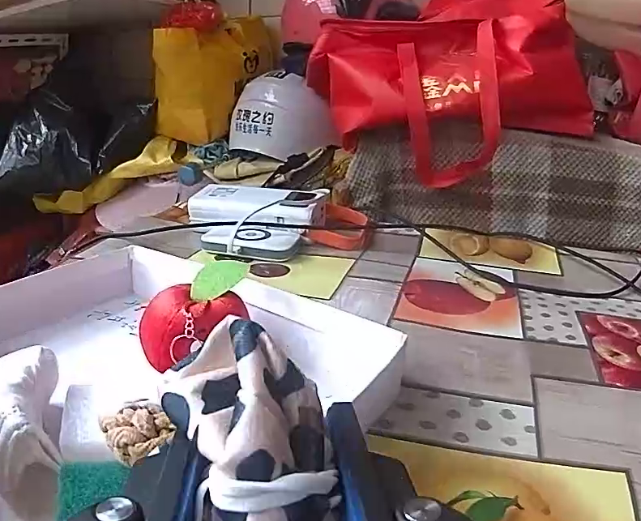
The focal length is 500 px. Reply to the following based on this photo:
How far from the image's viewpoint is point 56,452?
0.589 ft

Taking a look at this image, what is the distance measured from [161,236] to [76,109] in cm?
56.0

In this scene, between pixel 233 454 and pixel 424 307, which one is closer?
pixel 233 454

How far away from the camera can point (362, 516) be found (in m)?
0.076

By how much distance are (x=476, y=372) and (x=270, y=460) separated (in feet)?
0.828

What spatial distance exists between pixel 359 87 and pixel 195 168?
29.9 centimetres

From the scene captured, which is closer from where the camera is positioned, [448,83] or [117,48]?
[448,83]

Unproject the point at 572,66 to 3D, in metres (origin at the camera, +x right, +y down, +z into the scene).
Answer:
(0.358, -0.272, 0.601)

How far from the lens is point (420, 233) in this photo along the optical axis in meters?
0.577

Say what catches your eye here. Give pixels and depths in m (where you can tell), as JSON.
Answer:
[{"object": "tray", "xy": [354, 378]}, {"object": "fruit-print cover", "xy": [558, 386], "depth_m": 0.291}, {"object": "cow-print cloth", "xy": [258, 451], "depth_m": 0.084}, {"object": "white cloth", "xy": [22, 409], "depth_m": 0.174}]

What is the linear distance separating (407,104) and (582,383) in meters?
0.446

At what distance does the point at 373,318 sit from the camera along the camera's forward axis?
0.374m

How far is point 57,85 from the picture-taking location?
35.64 inches

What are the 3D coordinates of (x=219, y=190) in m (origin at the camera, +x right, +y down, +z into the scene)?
(-0.116, -0.081, 0.568)

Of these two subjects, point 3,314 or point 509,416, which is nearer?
point 509,416

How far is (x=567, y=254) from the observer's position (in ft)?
1.664

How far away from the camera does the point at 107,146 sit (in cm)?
85.9

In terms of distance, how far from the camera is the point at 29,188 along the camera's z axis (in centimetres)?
87.2
